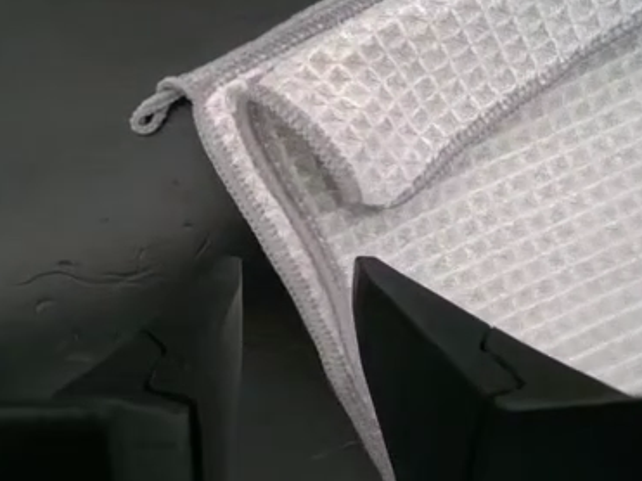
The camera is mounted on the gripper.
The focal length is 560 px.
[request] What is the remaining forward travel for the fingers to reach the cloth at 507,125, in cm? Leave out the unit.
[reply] 7.7
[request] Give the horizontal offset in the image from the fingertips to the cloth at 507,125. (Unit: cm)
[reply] right by 7.2
